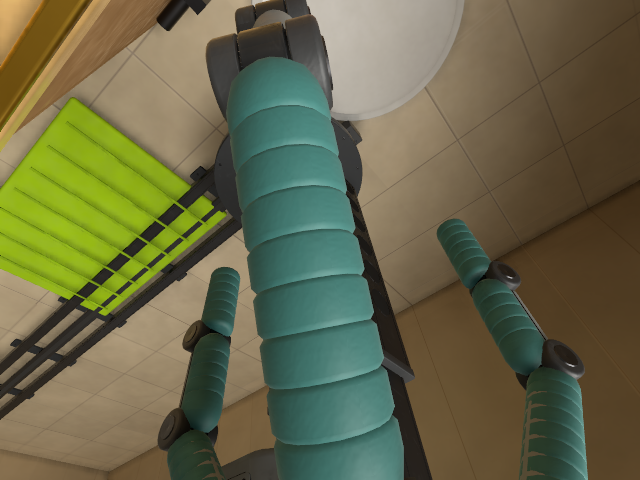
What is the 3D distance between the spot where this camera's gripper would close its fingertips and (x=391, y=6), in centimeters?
105.8

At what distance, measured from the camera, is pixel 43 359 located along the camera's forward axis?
1860 mm

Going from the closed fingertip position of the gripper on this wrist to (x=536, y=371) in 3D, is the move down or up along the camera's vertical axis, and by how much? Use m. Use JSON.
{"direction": "down", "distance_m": 0.066}

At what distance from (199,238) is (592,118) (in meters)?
1.548

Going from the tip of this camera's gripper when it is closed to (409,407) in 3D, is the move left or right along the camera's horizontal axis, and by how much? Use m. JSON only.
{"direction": "right", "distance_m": 0.143}

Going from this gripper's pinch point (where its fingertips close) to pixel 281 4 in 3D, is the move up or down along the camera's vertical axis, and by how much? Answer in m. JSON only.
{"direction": "up", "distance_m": 0.036}

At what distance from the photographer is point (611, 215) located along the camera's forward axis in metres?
1.505

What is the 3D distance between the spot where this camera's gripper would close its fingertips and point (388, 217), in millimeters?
1368

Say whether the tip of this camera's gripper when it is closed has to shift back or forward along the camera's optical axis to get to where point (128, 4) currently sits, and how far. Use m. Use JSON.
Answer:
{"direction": "forward", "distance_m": 0.282}

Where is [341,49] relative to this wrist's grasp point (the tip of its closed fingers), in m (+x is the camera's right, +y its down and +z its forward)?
(0.062, -0.538, 0.887)

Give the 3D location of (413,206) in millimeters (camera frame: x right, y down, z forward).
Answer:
(383, -137, 1486)

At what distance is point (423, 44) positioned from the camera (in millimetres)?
1075

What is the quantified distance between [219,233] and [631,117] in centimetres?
159.0

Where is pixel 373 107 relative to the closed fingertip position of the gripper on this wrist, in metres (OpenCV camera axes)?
(0.173, -0.412, 1.007)

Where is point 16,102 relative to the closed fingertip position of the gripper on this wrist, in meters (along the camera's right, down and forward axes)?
(-0.211, -0.075, 0.076)

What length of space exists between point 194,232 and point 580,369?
4.698 ft

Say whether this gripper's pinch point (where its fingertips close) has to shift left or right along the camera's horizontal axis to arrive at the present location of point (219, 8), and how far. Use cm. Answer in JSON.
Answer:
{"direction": "left", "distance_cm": 27.5}

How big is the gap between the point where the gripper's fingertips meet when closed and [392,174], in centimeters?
125.5

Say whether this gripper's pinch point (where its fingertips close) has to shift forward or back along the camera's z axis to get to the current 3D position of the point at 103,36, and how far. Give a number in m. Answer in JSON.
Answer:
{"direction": "forward", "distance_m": 0.296}

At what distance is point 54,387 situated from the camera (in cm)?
207.9
